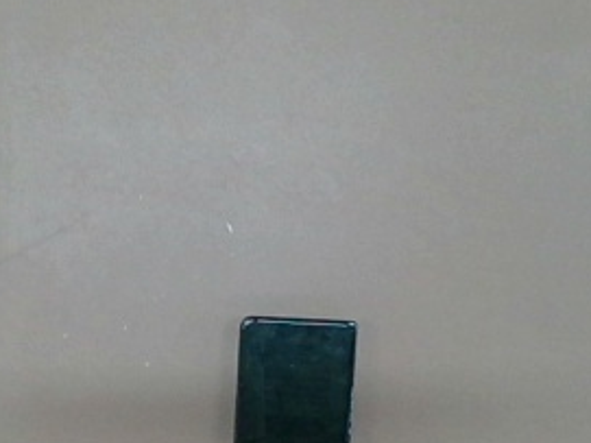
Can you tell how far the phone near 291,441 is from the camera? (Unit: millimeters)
roughly 520 mm

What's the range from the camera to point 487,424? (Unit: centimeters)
roughly 54.4 cm

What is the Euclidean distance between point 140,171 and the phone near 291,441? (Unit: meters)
roughly 0.193 m

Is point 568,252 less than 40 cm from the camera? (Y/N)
N

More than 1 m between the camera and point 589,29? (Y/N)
N

